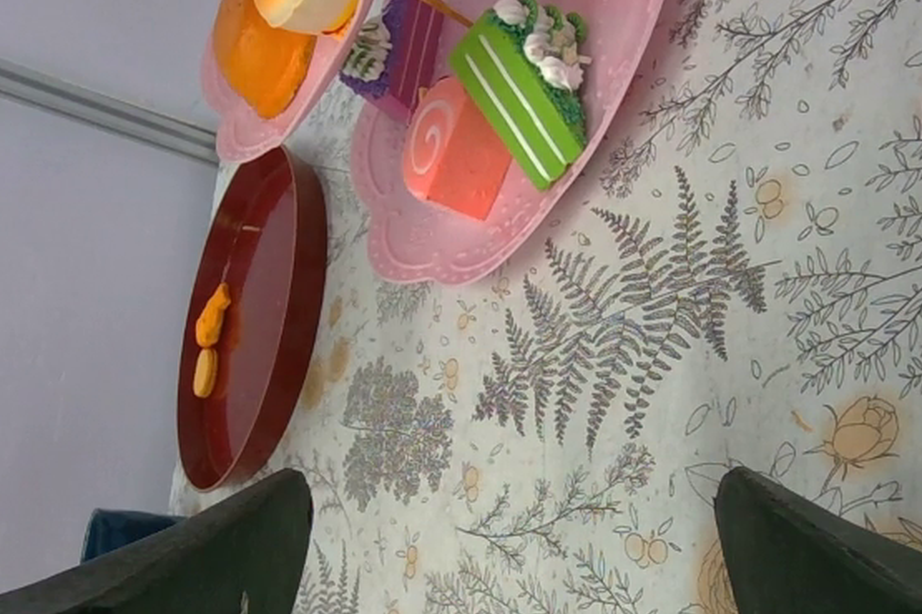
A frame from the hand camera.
> What is the depth gap between the gripper fingertips and the orange pastry @ column 263, row 55, along the approach direction only? A rough figure will do. Spell it out.
Twenty-one centimetres.
> I'm aiming for the orange pastry @ column 263, row 55: left or right from here?
Left.
